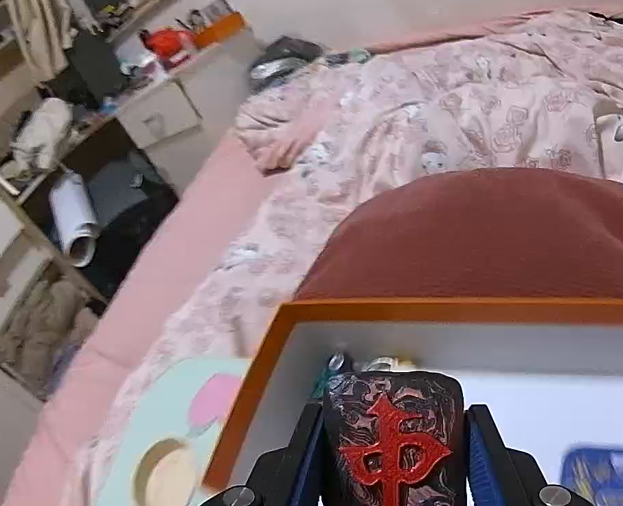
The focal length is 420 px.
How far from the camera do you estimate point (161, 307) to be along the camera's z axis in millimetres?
795

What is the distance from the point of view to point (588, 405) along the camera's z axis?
183 mm

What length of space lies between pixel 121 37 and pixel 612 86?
188.1 centimetres

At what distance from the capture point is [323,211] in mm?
685

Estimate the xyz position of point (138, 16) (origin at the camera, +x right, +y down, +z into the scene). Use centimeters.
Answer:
(-78.2, -102.0, 150.1)

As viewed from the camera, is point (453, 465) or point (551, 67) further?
point (551, 67)

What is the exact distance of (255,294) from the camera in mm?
550

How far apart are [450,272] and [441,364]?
5.8 centimetres

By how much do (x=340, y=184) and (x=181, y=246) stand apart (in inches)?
16.93

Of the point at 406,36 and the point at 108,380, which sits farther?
the point at 406,36

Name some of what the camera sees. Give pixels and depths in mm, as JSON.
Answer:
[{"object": "mahjong-tile block", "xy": [395, 478], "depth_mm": 88}]

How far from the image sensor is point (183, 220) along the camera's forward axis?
1.035 m

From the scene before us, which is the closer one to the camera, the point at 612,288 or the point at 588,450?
the point at 588,450

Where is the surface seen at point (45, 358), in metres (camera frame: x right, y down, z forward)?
(-1.196, 0.397, 1.557)

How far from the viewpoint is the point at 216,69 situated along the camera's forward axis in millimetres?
1287

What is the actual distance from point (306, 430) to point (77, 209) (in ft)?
5.629

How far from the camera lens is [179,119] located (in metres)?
1.302

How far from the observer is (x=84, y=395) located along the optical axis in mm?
731
